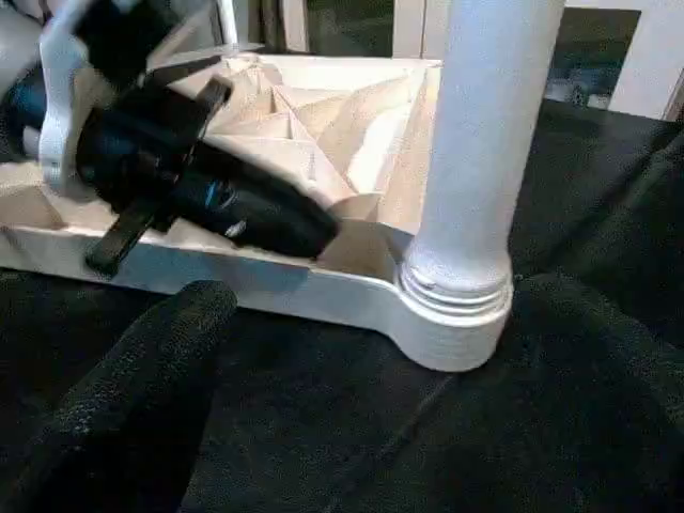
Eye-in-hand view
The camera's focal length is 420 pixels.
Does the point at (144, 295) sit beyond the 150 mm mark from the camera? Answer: Yes
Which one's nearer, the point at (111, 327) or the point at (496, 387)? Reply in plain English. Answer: The point at (496, 387), I think.
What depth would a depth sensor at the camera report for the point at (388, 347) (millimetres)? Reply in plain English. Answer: The depth is 257 mm.
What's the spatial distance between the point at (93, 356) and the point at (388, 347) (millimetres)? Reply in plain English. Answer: It's about 180 mm.
